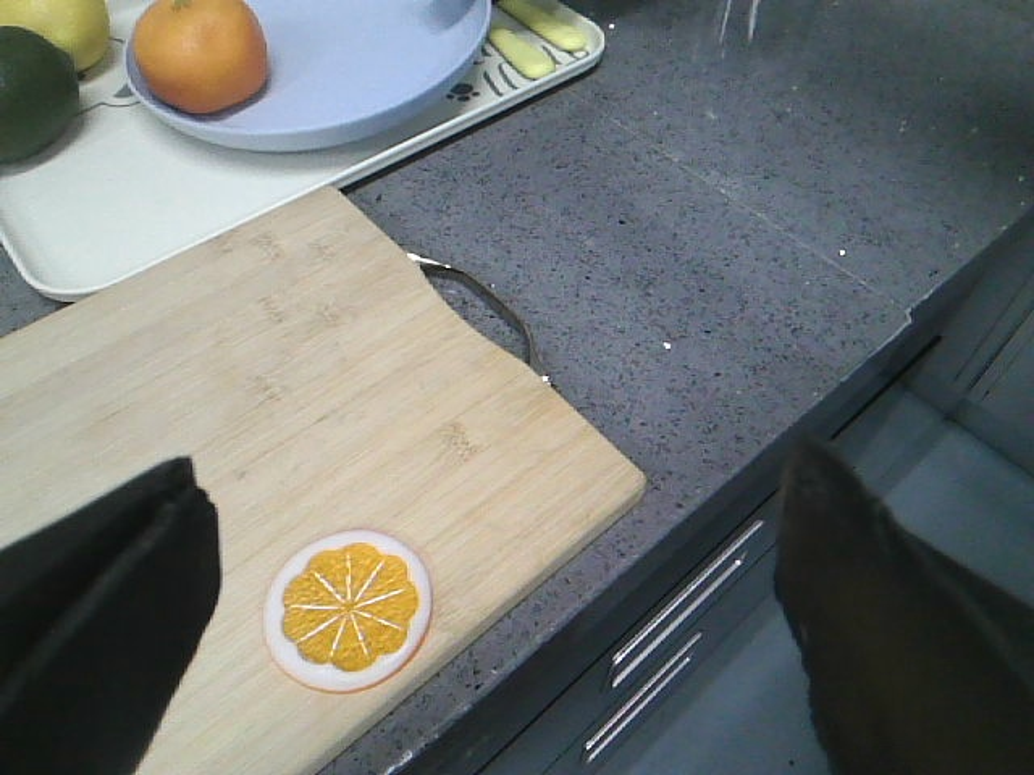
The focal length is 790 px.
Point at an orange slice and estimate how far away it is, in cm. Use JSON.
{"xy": [349, 601], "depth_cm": 28.2}
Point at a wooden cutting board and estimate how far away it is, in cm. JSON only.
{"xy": [288, 356], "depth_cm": 35.6}
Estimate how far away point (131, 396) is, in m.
0.340
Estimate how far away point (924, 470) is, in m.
1.274
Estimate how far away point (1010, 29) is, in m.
0.567
